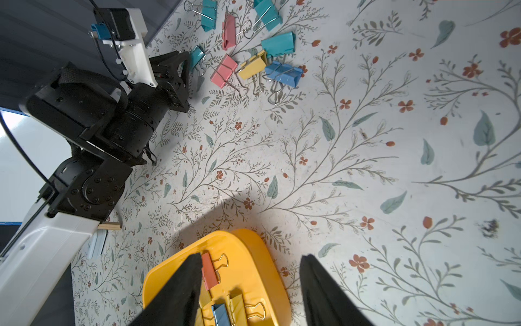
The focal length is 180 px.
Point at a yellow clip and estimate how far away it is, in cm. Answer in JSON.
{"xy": [254, 66], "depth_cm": 29.2}
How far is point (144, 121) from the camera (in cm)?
26.7
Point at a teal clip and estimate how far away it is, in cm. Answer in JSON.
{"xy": [266, 10], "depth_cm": 26.8}
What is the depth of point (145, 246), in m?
0.429
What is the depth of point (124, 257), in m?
0.466
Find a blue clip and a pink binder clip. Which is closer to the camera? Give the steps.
Blue clip: at (277, 45), depth ≈ 28.1 cm
Pink binder clip: at (228, 24), depth ≈ 32.9 cm
Depths: 28.1 < 32.9
Closer to the camera: blue clip
